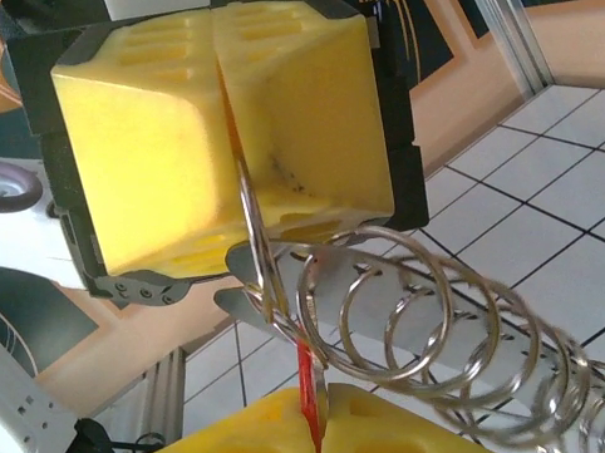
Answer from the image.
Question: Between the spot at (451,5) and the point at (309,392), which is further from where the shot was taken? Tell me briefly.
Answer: The spot at (451,5), by depth.

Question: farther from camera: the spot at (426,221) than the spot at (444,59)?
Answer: no

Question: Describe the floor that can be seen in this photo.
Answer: Pale square tiles with dark lines

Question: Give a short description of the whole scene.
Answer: Bulky yellow gripper jaws on a dark mount hold a thin metal piece near a shiny metal wire coil, while more yellow jaws at the bottom edge grip something red. A grey metal part with a row of holes runs behind the coil. A pale tiled floor and peach-coloured surfaces fill the background.

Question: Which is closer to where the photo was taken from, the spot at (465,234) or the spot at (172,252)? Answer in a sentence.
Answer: The spot at (172,252) is closer.

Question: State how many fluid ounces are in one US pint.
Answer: 16 fluid ounces

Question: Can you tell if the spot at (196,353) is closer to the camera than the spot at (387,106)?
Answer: no

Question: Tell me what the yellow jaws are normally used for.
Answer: Gripping and holding objects

